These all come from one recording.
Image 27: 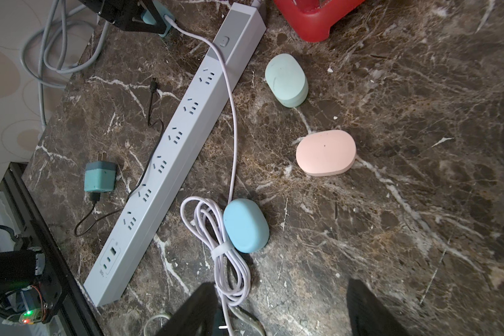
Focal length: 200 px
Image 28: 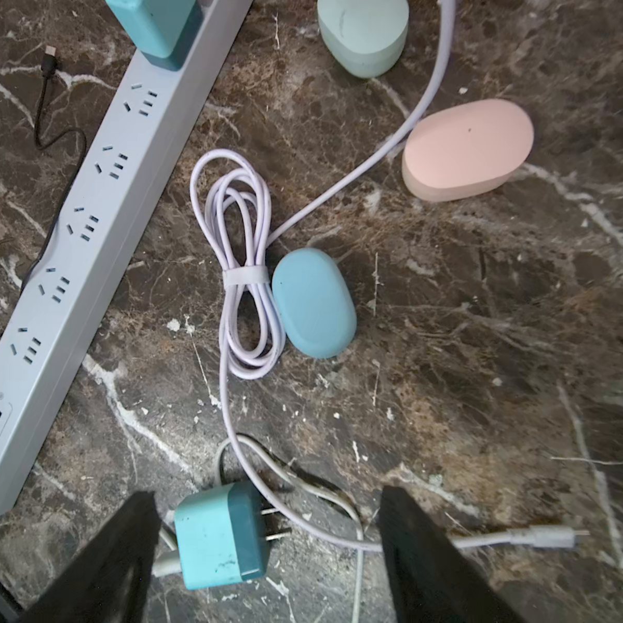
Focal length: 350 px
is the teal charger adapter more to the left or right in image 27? left
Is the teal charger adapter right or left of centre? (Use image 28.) left
